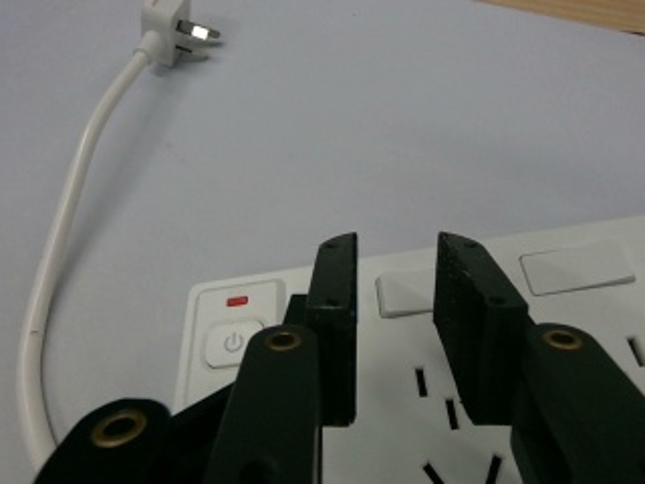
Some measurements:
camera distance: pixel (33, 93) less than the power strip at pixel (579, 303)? No.
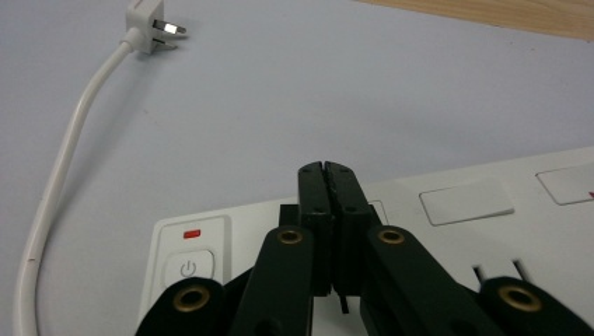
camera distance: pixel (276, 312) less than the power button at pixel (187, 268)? Yes.
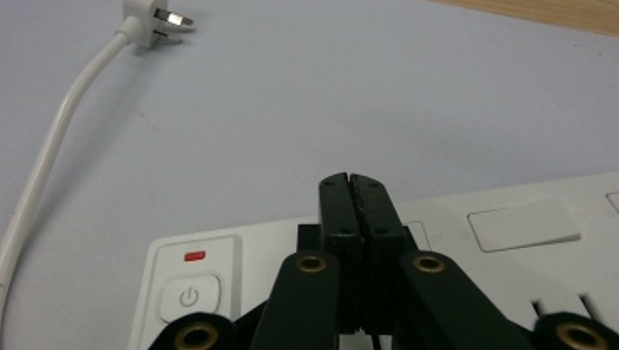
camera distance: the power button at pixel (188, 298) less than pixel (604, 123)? Yes.
